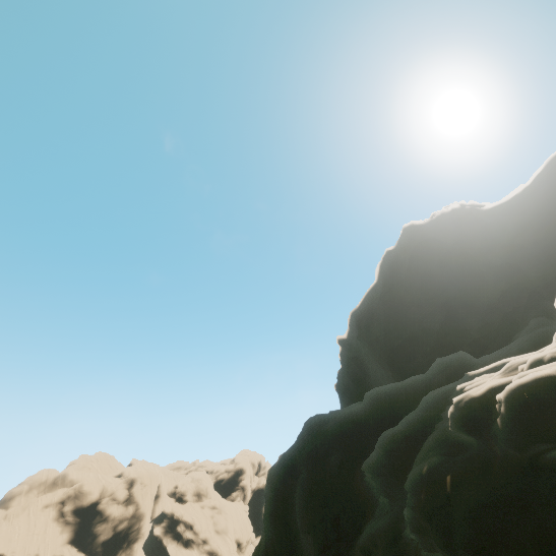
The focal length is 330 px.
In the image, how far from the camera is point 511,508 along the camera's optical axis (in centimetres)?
817

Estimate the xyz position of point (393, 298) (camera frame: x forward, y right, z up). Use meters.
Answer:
(38.93, 13.76, -2.47)

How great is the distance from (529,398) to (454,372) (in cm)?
1512

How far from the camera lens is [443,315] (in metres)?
35.6

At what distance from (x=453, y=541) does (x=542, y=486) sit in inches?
104

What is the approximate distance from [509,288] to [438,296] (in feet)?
21.1

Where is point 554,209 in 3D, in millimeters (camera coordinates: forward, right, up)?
(33789, 28225, 6916)

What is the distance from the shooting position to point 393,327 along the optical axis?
38060 mm

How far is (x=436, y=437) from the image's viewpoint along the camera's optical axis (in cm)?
1231

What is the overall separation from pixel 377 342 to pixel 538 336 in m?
19.0

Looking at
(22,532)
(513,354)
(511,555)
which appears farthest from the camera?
(22,532)

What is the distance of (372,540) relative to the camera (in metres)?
15.7

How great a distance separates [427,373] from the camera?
897 inches

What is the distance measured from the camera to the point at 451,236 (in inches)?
1540

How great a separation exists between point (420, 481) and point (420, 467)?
1.67 ft

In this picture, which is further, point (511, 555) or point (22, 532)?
point (22, 532)

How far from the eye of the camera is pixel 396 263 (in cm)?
4173

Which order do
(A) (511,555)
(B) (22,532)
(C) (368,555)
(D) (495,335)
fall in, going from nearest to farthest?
(A) (511,555) < (C) (368,555) < (D) (495,335) < (B) (22,532)

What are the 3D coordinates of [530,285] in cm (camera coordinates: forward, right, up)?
(3256, 2491, -75)

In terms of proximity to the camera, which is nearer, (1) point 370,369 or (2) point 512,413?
(2) point 512,413

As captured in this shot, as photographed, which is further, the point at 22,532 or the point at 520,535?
the point at 22,532

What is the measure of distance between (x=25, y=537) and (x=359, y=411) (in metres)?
81.0

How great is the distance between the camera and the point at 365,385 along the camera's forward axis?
1860 inches
